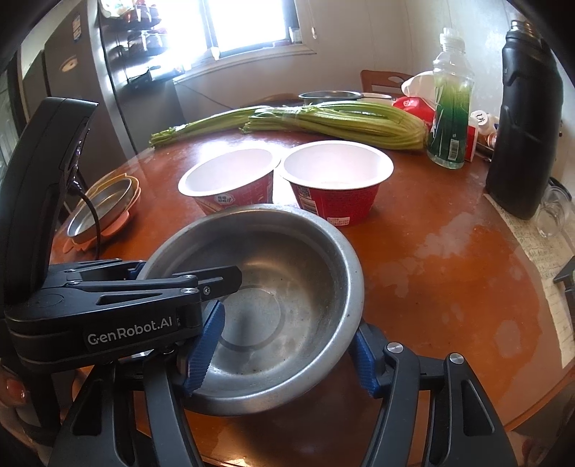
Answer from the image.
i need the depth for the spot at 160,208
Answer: Approx. 11.1 in
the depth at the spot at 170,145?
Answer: Approx. 21.7 in
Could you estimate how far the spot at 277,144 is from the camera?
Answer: Approx. 15.2 in
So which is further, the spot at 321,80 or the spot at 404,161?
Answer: The spot at 321,80
